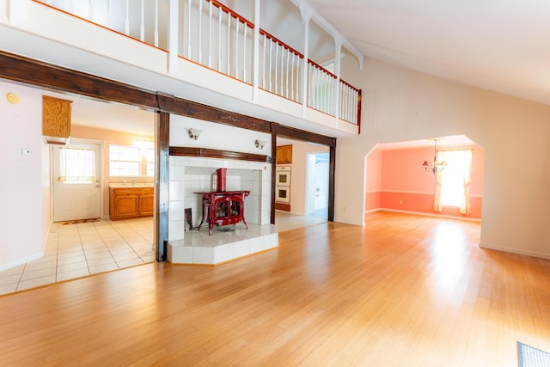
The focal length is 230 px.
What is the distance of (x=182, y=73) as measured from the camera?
2.87 meters

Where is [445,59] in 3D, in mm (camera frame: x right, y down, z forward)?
(2690, -1951, 3666)

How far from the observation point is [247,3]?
4.54 m

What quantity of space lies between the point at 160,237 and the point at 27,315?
153cm

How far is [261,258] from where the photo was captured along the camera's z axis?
3.75 metres

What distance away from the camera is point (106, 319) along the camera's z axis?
209cm

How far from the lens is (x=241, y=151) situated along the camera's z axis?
451cm

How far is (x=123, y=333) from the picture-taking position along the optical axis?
191cm

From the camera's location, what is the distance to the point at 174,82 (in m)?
2.99

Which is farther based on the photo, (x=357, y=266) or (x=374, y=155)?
(x=374, y=155)

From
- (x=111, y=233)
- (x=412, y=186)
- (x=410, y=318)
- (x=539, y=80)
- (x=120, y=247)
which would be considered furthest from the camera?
(x=412, y=186)

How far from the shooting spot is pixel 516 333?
203cm

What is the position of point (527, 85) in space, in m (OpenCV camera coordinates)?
(3.64, -1.42, 3.36)

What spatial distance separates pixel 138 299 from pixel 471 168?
30.8 feet

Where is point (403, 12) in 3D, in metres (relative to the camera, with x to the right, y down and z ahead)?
(1.59, -2.12, 2.88)

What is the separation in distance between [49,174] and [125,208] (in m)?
1.78

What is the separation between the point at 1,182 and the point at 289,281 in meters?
3.88

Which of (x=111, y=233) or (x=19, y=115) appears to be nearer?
(x=19, y=115)

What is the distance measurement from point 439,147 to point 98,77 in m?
9.39

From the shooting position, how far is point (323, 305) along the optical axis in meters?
2.41

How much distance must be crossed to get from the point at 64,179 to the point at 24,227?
11.7 feet

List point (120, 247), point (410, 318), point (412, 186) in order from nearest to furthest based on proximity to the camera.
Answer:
1. point (410, 318)
2. point (120, 247)
3. point (412, 186)

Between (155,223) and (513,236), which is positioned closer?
(155,223)
